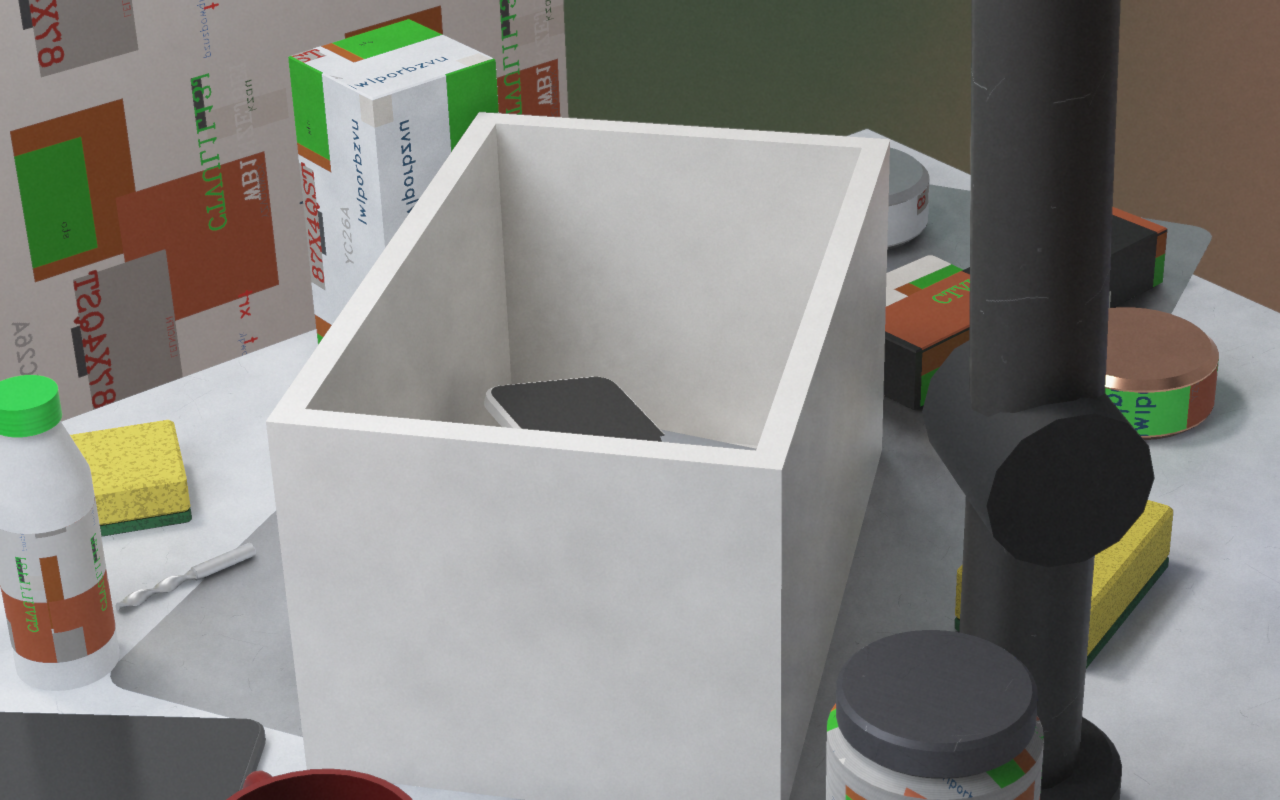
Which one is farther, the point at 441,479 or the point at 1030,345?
the point at 441,479

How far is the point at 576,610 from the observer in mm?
961

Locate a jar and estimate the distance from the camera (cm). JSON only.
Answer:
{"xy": [934, 722], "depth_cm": 83.8}

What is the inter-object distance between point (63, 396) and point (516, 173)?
2.007ft

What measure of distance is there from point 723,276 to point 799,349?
0.726 ft

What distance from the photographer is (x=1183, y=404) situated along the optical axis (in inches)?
48.75

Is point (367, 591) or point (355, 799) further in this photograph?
point (367, 591)

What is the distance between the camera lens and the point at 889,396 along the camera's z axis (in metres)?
1.289

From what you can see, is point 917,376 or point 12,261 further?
point 12,261

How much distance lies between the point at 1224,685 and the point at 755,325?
29.0 cm

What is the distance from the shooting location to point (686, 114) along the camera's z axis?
12.963 ft

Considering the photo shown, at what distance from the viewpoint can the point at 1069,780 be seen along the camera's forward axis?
96.2cm

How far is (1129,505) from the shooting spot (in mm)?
887

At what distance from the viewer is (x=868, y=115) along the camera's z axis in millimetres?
3929

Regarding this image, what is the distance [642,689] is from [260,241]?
85.6cm

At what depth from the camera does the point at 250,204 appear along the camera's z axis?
5.698 ft

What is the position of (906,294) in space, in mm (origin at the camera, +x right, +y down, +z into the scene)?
(149, -59, 1390)

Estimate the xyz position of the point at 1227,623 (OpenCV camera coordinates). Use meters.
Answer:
(0.263, 0.100, 1.110)
